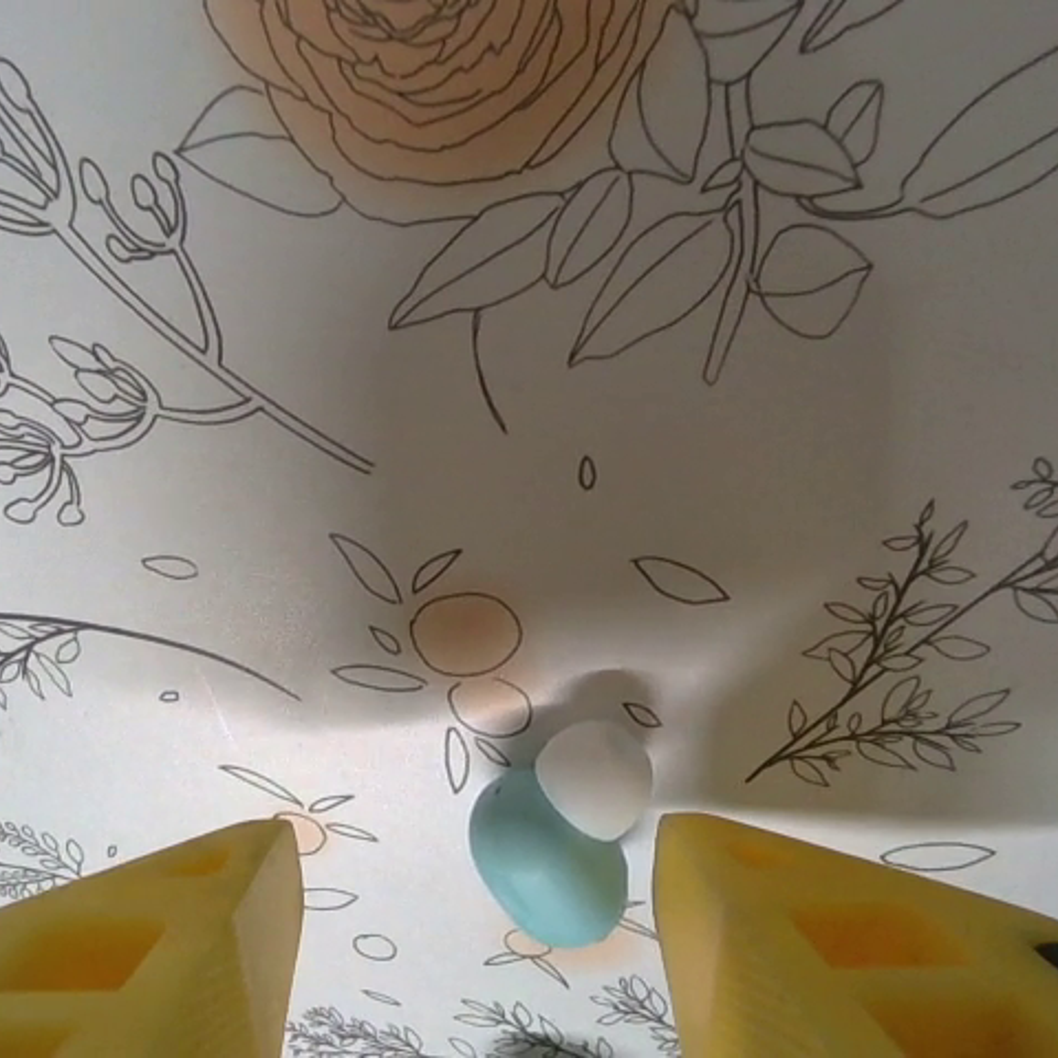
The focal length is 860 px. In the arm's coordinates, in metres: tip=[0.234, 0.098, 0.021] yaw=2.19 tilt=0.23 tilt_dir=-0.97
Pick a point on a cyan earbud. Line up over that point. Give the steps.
Cyan earbud: at (549, 856)
Going straight down, the gripper lands at: (482, 839)
Error right in the image ≈ 0.008 m
Error up in the image ≈ -0.001 m
Image right, in the arm's axes = (cos(yaw), sin(yaw)) = (cos(2.19), sin(2.19)) = (-0.580, 0.814)
Image up, in the arm's axes = (-sin(yaw), cos(yaw)) = (-0.814, -0.580)
Move = error right × image right + error up × image up = 0.008 × (-0.580, 0.814) + (-0.001) × (-0.814, -0.580) = (-0.004, 0.007) m
Goal = tip + move = (0.234, 0.098) + (-0.004, 0.007) = (0.230, 0.105) m
Distance to move = √((-0.004)² + 0.007²) = 0.008 m
Lined up to begin with (within 0.02 m)? 0.008 < 0.02, so yes
